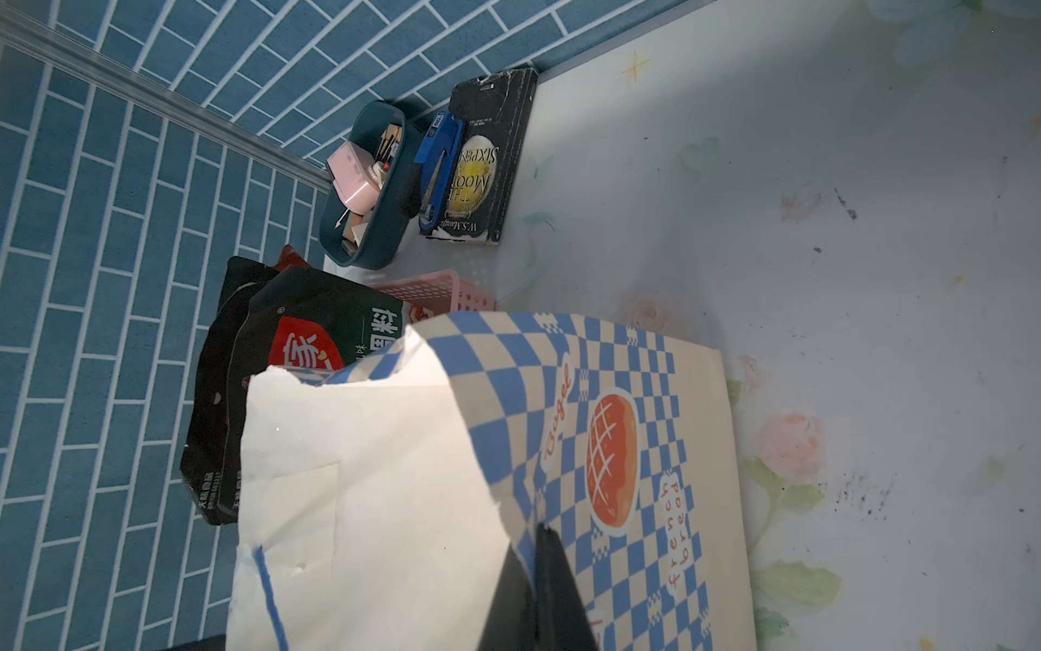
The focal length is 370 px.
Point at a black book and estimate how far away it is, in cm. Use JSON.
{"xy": [489, 102], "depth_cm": 50.7}
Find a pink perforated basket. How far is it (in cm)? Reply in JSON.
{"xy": [428, 292], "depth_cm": 46.4}
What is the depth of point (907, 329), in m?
0.26
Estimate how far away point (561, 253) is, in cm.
43.4
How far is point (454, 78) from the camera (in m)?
0.54
